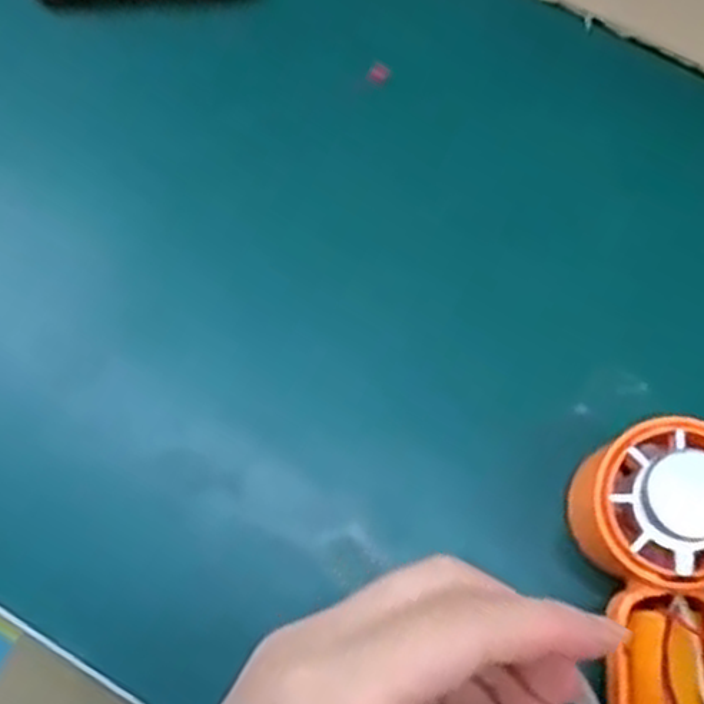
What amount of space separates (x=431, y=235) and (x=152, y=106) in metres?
0.117

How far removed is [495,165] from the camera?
34.6 centimetres

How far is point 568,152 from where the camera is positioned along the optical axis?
34.5cm

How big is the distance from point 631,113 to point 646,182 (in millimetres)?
25

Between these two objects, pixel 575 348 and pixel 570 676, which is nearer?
pixel 570 676

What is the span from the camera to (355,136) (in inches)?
13.79

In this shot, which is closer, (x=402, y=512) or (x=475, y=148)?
(x=402, y=512)

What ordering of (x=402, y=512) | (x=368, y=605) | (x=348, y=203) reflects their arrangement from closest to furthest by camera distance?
1. (x=368, y=605)
2. (x=402, y=512)
3. (x=348, y=203)

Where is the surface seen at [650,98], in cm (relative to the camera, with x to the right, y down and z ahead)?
(10.3, -8.8, 34.7)

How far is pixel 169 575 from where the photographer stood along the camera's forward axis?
313 millimetres

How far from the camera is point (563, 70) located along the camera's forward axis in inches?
13.80

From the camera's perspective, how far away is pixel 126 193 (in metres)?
0.380

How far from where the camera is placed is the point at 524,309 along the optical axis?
0.334 m

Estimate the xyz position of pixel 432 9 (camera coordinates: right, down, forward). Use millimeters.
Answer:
(29, -122, 356)

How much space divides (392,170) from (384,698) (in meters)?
0.191

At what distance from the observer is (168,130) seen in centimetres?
36.9

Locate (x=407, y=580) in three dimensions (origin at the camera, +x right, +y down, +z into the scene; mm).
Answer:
(13, 55, 242)

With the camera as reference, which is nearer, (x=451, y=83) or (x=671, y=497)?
(x=671, y=497)

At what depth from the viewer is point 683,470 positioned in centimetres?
26.0

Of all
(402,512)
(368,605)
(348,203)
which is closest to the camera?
(368,605)

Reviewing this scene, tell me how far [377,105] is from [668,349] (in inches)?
5.10

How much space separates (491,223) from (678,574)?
0.136 meters

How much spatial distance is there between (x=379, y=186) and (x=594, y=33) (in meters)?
0.095
